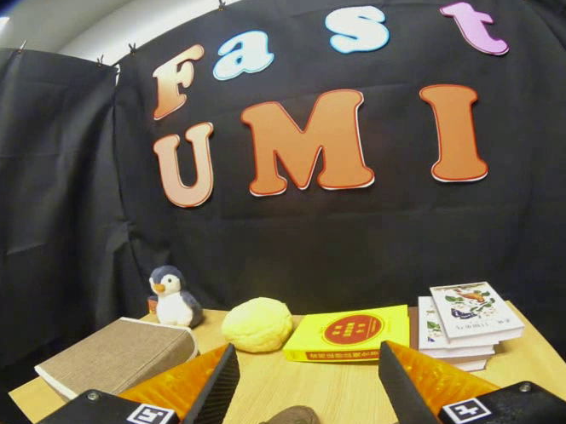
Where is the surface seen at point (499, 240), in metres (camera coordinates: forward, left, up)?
(0.611, -0.601, -0.079)

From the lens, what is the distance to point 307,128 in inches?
29.91

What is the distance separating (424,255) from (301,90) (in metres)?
0.648

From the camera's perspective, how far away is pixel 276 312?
0.594 meters

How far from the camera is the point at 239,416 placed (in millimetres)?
350

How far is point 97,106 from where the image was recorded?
109.9 cm

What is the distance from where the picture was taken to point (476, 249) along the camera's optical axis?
25.15 inches

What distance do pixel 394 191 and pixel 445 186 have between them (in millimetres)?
143

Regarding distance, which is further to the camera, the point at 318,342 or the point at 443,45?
the point at 443,45

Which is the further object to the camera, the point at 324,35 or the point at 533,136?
the point at 324,35

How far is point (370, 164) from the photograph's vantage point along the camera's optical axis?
2.345 feet

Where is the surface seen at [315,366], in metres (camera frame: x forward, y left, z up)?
(0.494, -0.062, -0.365)

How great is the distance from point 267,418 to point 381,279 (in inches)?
21.16

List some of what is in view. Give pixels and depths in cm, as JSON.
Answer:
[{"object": "yellow round cushion", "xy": [259, 324], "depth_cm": 55.8}, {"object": "yellow book", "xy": [349, 334], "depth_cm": 52.3}, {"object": "toy penguin", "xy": [173, 298], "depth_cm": 70.5}, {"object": "tan box", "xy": [117, 358], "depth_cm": 32.9}, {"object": "wooden table", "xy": [334, 392], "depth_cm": 39.7}]

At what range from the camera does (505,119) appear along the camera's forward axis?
55.3cm

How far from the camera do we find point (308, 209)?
2.640 feet

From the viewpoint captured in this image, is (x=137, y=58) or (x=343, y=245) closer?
(x=343, y=245)

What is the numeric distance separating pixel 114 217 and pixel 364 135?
1.104 m
